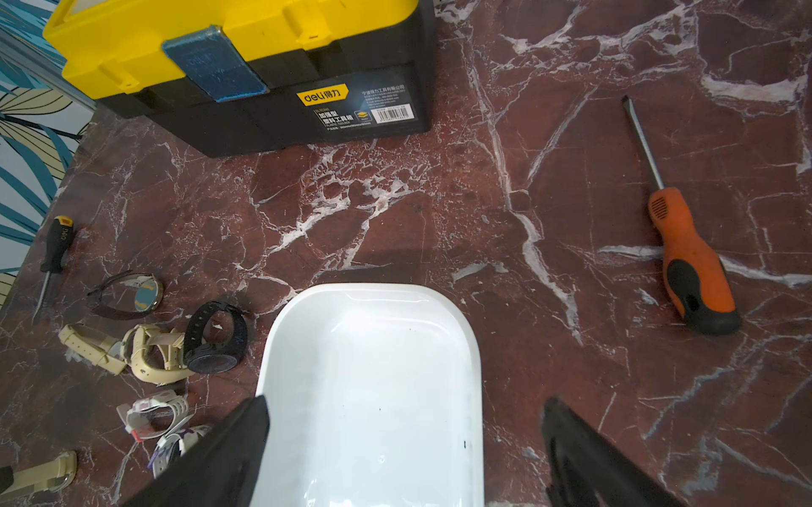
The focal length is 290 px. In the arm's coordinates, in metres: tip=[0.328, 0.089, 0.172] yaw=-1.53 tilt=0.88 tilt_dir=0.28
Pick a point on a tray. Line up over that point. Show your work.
Tray: at (373, 334)
Where the gripper would land: (451, 390)
Gap right in the picture ≈ -0.068 m
Gap up in the picture ≈ 0.043 m
Picture right, in the arm's axes = (cos(yaw), sin(yaw)) = (cos(-1.53), sin(-1.53)) = (0.041, -0.999)
Picture up, in the arm's axes = (-sin(yaw), cos(yaw)) = (0.999, 0.041)
Move = gap right × picture right + gap up × picture up = -0.068 × (0.041, -0.999) + 0.043 × (0.999, 0.041) = (0.040, 0.070) m
Goal = tip + move = (0.328, 0.089) + (0.040, 0.070) = (0.368, 0.159) m
Length of the move = √(0.040² + 0.070²) = 0.081 m
Already lined up (within 0.02 m)? 0.081 ≥ 0.02, so no
